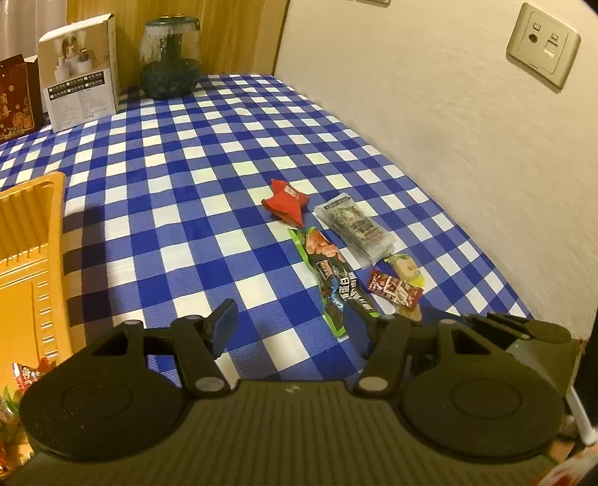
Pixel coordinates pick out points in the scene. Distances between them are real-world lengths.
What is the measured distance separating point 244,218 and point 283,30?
56.6cm

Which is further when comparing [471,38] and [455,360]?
[471,38]

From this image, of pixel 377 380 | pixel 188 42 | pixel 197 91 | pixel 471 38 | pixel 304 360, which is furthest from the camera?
pixel 197 91

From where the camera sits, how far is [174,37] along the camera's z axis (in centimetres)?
36.8

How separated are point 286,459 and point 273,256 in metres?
0.221

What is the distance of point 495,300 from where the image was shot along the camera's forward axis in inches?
10.51

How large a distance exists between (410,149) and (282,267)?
0.958ft

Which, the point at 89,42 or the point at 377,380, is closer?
the point at 377,380

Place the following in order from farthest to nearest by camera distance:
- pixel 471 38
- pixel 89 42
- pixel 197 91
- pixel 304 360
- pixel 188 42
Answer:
pixel 197 91 > pixel 188 42 > pixel 89 42 > pixel 471 38 > pixel 304 360

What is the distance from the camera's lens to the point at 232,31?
50.3 cm

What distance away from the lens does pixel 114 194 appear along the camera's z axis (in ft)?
0.893

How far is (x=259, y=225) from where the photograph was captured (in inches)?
11.05

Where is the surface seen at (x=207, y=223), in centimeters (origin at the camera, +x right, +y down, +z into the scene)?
(-8.3, -1.3, 26.9)

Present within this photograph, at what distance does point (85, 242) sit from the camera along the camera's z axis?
22.2 cm

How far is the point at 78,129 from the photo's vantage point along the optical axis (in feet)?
1.147

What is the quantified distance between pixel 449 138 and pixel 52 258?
0.457 metres

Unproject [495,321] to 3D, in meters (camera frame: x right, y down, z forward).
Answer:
(0.160, 0.067, 0.168)

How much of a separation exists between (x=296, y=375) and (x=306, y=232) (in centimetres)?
14.5

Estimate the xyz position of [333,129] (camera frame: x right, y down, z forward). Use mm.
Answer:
(76, -192, 469)

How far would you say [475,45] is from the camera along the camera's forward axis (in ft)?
0.777

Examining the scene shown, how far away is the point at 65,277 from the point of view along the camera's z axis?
19.2 centimetres

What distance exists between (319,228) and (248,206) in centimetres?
7.9

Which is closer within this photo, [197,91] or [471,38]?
[471,38]
